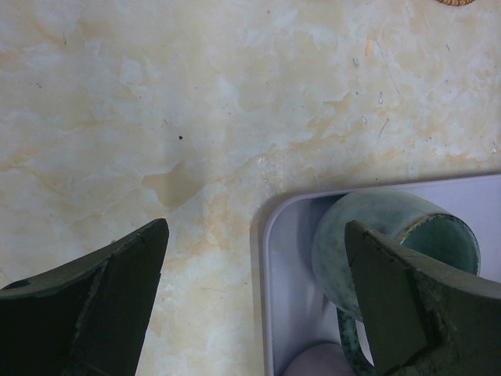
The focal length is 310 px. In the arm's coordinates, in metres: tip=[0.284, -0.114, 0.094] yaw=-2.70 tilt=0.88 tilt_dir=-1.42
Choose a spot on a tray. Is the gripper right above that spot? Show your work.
Tray: pixel (300, 315)
Where the gripper would land: (222, 210)
Gap right in the image ≈ 0.066 m
Gap up in the image ≈ -0.091 m
Image right, in the arm's axes = (cos(yaw), sin(yaw)) = (cos(-2.70), sin(-2.70)) = (-0.904, -0.427)
Image up, in the arm's axes = (-sin(yaw), cos(yaw)) = (0.427, -0.904)
Move = gap right * image right + gap up * image up = 0.066 * (-0.904, -0.427) + (-0.091) * (0.427, -0.904) = (-0.099, 0.054) m
Target = tip + move = (0.284, -0.114) + (-0.099, 0.054) = (0.185, -0.060) m
Length of the move = sqrt((-0.099)^2 + 0.054^2) = 0.113 m
Lined up (within 0.02 m)? 0.113 >= 0.02, so no
